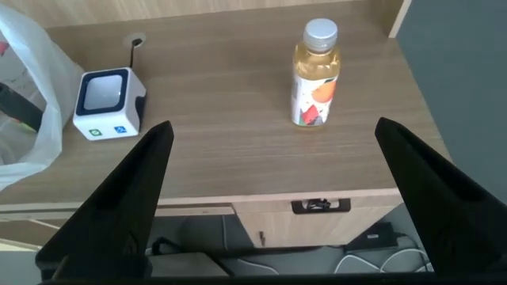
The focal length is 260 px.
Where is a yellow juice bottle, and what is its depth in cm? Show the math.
Position in the image: (315, 76)
Endpoints: (293, 71), (338, 73)
Size in the image = √((338 − 293)² + (73 − 71)²) = 45 px
Actual size ≈ 5.9 cm
Depth = focal length × actual size ÷ size in the image = 260 × 5.9 ÷ 45 = 34.1 cm
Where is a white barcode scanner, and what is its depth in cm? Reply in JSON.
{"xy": [109, 103], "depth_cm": 44.4}
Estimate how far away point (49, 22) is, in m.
0.668
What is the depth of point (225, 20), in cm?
63.5
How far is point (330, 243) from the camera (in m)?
0.892
